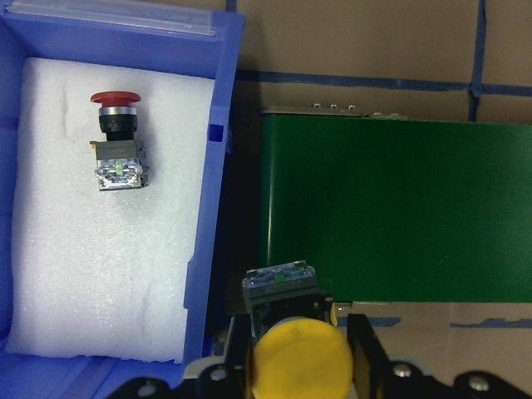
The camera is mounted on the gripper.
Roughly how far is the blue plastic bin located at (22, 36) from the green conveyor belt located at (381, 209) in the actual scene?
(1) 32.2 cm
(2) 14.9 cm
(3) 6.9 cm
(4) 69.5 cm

(1)

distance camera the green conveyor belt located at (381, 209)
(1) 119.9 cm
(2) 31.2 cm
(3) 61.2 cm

(2)

